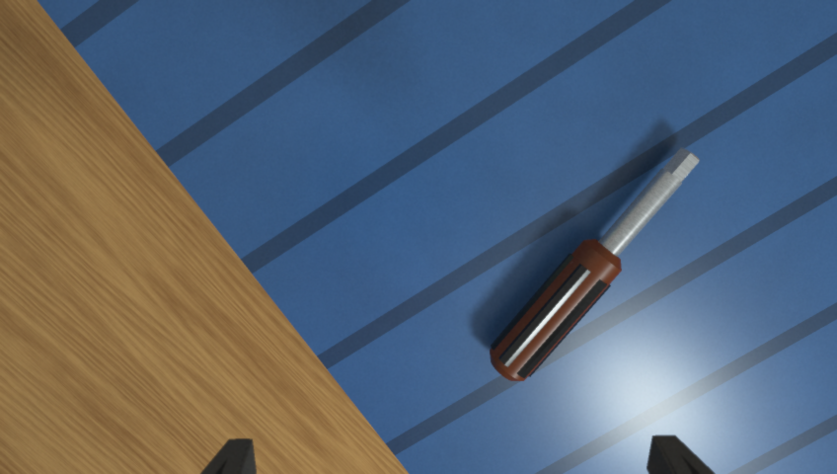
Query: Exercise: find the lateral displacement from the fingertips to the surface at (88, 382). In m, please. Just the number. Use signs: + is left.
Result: +0.139
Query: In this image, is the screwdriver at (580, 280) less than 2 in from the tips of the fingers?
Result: no
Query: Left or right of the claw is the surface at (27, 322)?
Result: left
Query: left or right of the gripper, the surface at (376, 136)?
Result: left
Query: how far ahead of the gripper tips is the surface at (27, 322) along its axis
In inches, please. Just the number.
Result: 3.8
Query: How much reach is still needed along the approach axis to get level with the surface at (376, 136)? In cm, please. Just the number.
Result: 10.7
